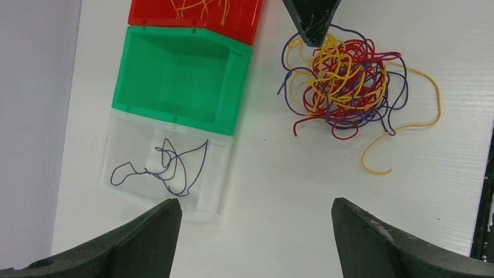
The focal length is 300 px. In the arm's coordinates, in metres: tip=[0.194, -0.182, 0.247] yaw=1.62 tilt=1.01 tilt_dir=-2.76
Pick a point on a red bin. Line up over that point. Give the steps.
Red bin: pixel (225, 15)
Spot straight below the gripper: (349, 189)
Gap right in the image ≈ -0.153 m
Gap up in the image ≈ 0.236 m
Image right, in the arm's axes = (cos(yaw), sin(yaw)) = (cos(1.62), sin(1.62)) = (-0.049, 0.999)
Image up, in the arm's axes = (-sin(yaw), cos(yaw)) = (-0.999, -0.049)
Move = gap right · image right + gap up · image up = -0.153 · (-0.049, 0.999) + 0.236 · (-0.999, -0.049) = (-0.228, -0.164) m
Goal = tip + move = (0.194, -0.182) + (-0.228, -0.164) = (-0.034, -0.346) m
Distance to move = √((-0.228)² + (-0.164)²) = 0.281 m
Lined up to begin with (within 0.02 m)? 0.281 ≥ 0.02, so no
